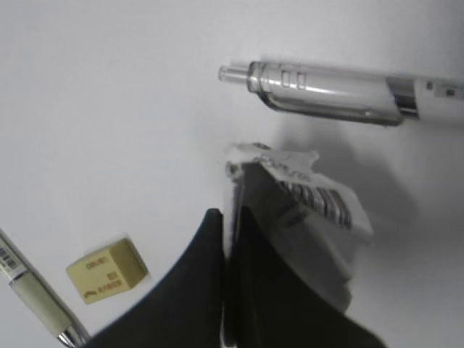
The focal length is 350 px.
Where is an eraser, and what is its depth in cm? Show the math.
Position in the image: (107, 270)
Edges: (76, 288), (140, 256)
Size in the image = sqrt((140 - 76)^2 + (288 - 256)^2) = 72 px
Physical size: about 3.4 cm
Distance = focal length * physical size / size in the image = 350 * 3.4 / 72 = 16.5 cm
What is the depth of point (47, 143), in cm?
16.6
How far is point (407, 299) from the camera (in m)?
0.126
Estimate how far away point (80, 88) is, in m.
0.151
